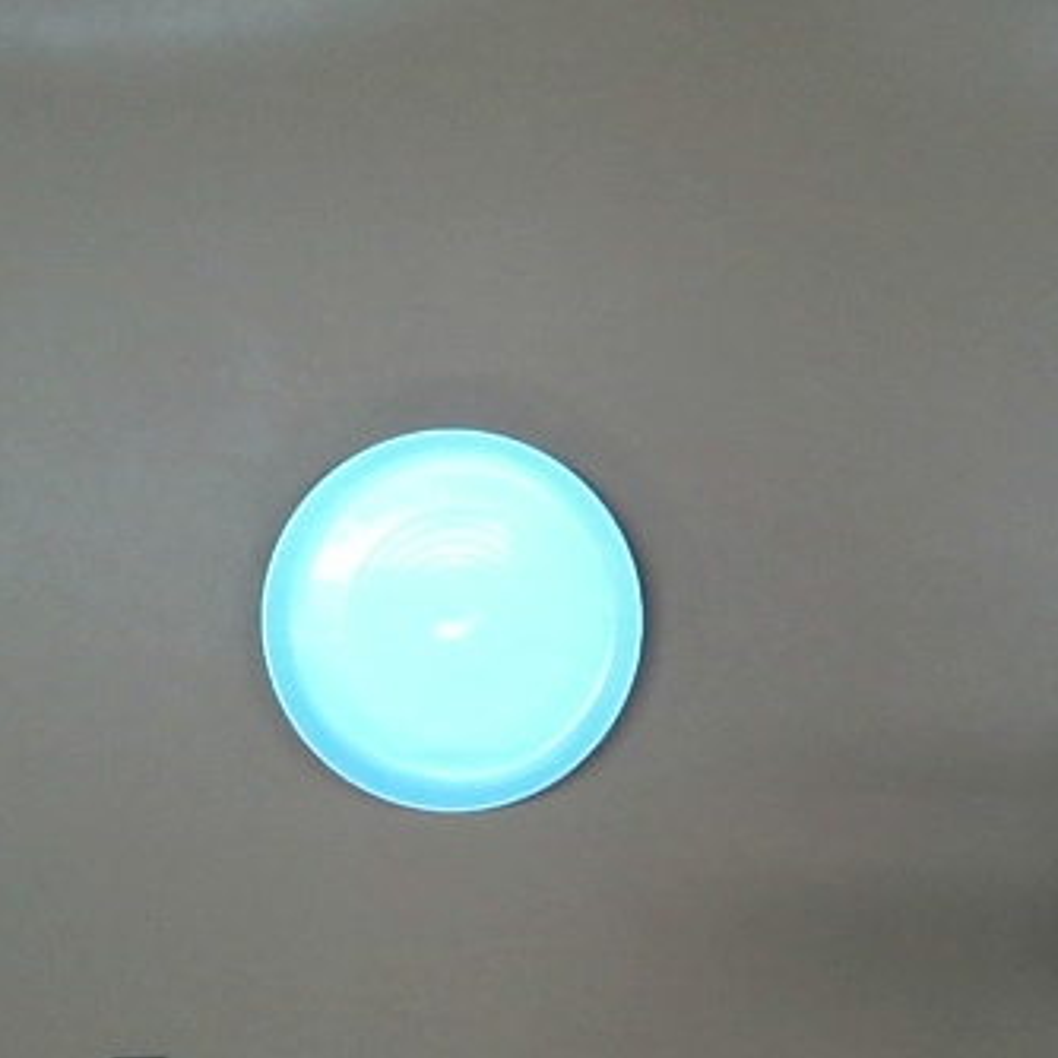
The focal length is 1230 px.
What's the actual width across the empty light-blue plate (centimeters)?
~18.9 centimeters
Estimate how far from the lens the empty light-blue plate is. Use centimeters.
~61.2 centimeters
